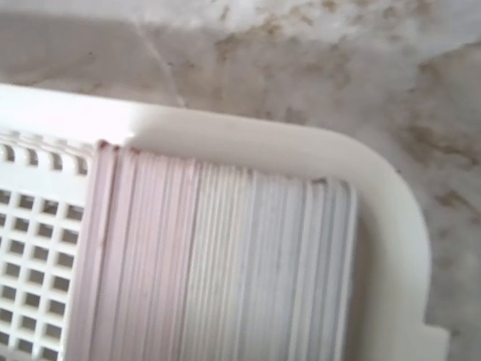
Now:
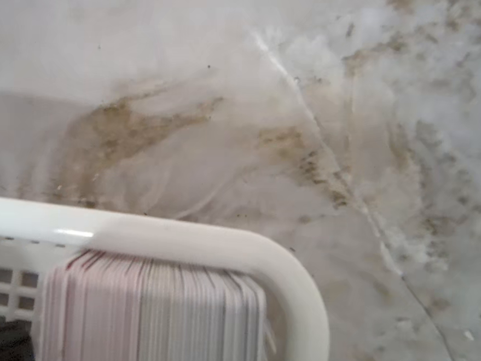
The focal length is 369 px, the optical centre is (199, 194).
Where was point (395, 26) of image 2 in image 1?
[270, 8]
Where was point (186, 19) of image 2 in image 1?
[72, 7]
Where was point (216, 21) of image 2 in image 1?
[99, 7]
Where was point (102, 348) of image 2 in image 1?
moved
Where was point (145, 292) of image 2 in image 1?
moved
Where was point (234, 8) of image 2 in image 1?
out of view
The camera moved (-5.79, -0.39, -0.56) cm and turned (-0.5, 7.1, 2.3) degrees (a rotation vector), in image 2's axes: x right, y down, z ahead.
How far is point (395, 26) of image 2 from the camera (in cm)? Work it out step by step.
Same point in image 1: (270, 8)
Lens distortion: small, but non-square pixels can throw off triangulation
Depth by eye ≈ 11.9 cm
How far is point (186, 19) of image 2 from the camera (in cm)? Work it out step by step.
Same point in image 1: (72, 7)
Lens distortion: small, but non-square pixels can throw off triangulation
Depth by eye ≈ 12.7 cm
